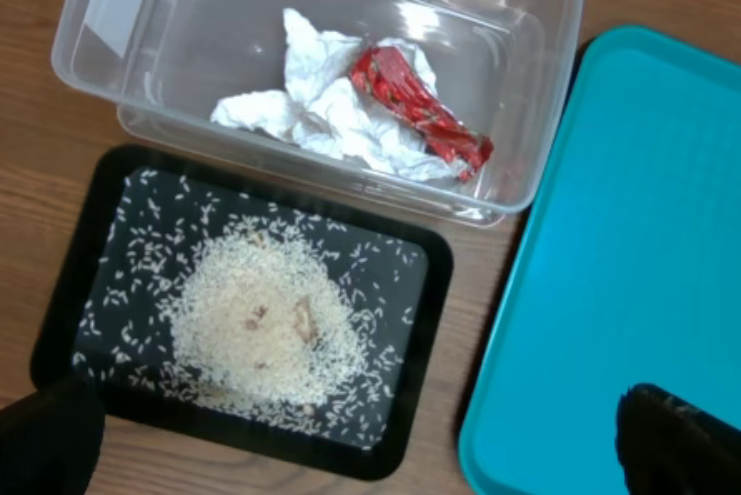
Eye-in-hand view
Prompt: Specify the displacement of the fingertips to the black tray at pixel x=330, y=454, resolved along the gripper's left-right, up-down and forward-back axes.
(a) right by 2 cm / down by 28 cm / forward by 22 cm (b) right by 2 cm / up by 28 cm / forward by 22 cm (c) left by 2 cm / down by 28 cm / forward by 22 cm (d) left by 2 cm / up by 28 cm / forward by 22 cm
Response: (c) left by 2 cm / down by 28 cm / forward by 22 cm

